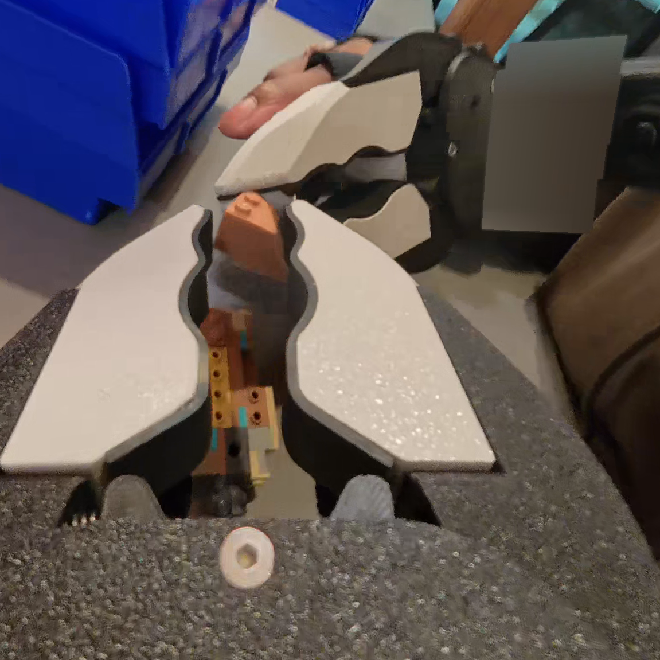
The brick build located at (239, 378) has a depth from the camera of 0.194 metres.
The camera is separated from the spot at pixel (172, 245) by 0.101 metres.
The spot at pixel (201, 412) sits 0.073 metres from the camera.
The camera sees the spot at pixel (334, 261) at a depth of 0.102 metres.
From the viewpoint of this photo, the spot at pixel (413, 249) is 0.194 metres away.
